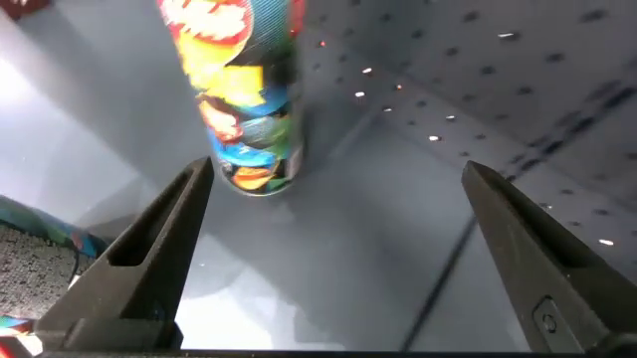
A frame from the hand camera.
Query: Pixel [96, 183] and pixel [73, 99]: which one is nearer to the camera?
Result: pixel [96, 183]
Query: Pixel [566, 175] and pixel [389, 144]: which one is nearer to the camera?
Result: pixel [566, 175]
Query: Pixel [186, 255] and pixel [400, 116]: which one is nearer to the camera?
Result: pixel [186, 255]
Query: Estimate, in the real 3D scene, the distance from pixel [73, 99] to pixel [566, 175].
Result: 411 mm
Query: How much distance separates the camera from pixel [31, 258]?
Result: 150 mm
